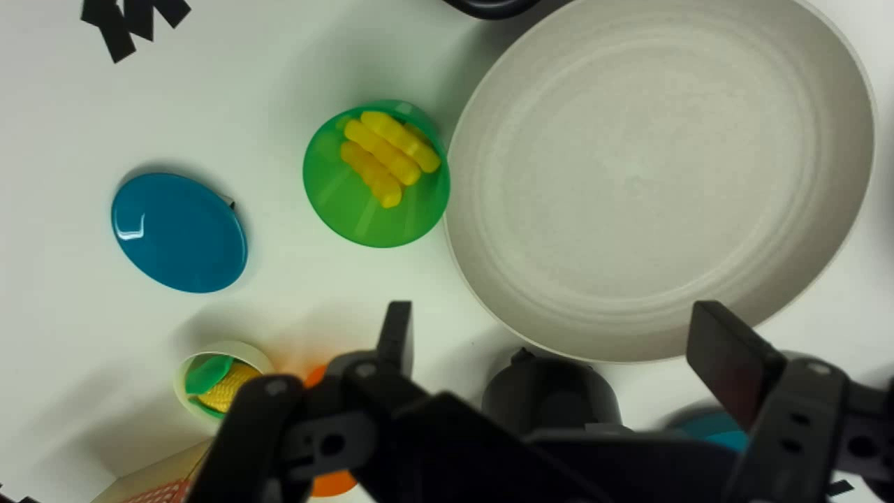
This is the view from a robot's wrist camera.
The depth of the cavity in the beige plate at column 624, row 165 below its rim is 3 centimetres.
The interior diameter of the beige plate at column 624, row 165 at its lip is 23 centimetres.
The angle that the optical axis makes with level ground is 61°.
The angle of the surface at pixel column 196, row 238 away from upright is 88°.
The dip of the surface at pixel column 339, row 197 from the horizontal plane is 54°.
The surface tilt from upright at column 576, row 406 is 3°.
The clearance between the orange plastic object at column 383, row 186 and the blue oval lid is 11 centimetres.
